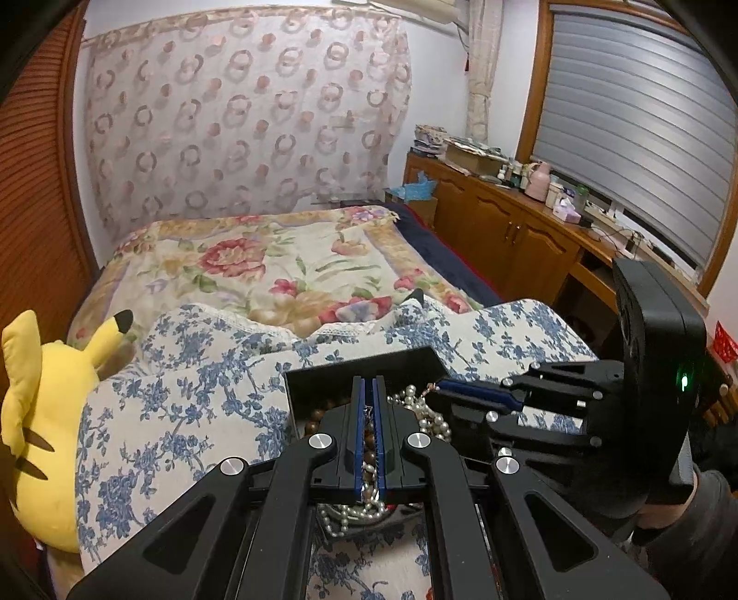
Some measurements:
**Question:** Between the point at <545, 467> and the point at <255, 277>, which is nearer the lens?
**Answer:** point at <545, 467>

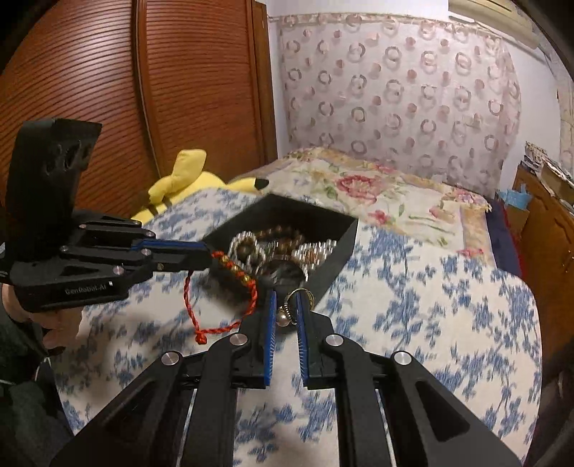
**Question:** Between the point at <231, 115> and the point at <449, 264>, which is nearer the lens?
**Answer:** point at <449, 264>

